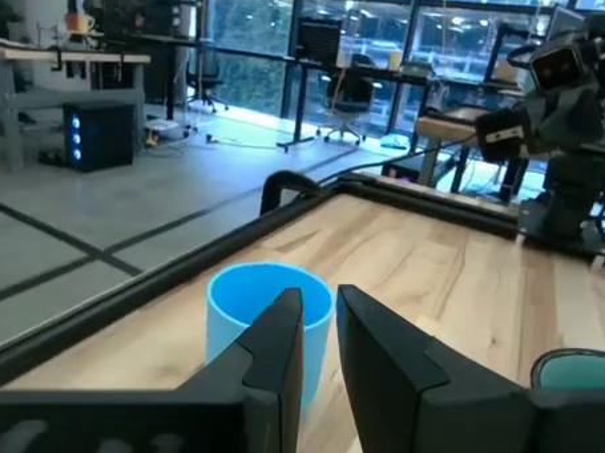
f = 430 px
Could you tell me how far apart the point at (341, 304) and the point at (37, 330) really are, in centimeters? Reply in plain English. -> The segment joining the point at (341, 304) and the point at (37, 330) has a length of 33.0cm.
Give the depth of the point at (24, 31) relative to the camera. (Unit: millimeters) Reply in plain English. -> The camera sees the point at (24, 31) at a depth of 3032mm.
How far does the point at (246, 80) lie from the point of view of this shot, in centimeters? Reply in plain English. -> The depth of the point at (246, 80) is 496.0cm.
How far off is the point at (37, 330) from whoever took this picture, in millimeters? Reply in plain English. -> The distance from the camera to the point at (37, 330) is 334mm.
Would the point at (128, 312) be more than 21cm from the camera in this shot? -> yes
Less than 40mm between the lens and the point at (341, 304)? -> no
